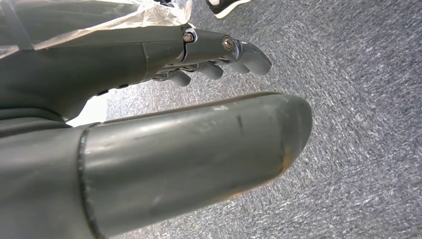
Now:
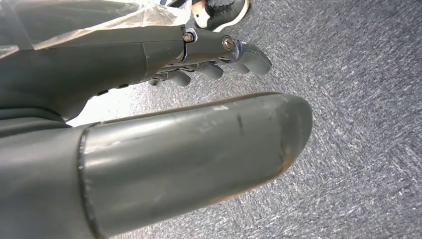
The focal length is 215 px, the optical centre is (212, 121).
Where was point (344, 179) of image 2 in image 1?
[362, 168]
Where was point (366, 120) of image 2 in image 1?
[390, 107]
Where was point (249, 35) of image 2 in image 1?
[264, 13]
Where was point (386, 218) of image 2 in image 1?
[406, 209]
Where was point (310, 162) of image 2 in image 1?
[325, 149]
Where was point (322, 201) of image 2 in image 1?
[336, 189]
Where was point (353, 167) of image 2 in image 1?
[372, 155]
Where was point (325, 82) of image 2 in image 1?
[347, 65]
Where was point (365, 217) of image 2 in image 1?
[382, 207]
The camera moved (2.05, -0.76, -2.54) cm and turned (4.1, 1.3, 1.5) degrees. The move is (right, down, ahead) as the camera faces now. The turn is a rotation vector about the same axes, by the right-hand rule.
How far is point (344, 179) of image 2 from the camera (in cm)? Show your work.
In image 1: (362, 168)
Lens distortion: small
Without the rotation = (362, 168) rotated by (-4.1, -1.3, -1.5) degrees = (359, 180)
Disparity in x = 359 - 344 = 15 px
Pixels from centre = 359 - 212 = 147 px
Depth = (focal length · move right - pixels from centre · move ahead) / disparity = (215 · 2.05 - 147 · (-2.54)) / 15 = (440.75 - (-373.38)) / 15 = 814.13 / 15 = 54.3 cm
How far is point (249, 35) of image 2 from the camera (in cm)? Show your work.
In image 1: (264, 13)
Lens distortion: small
Without the rotation = (264, 13) rotated by (-4.1, -1.3, -1.5) degrees = (255, 31)
Disparity in x = 255 - 249 = 6 px, too small to triangulate
Depth ≈ 90.1 cm
